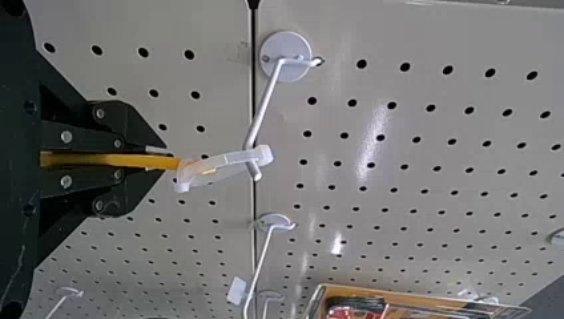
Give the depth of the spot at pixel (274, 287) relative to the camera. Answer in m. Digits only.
0.398

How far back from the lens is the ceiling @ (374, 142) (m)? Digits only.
Ceiling not found.

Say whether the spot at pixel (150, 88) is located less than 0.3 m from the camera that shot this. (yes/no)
Yes.

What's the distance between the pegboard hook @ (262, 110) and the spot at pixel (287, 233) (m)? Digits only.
0.201

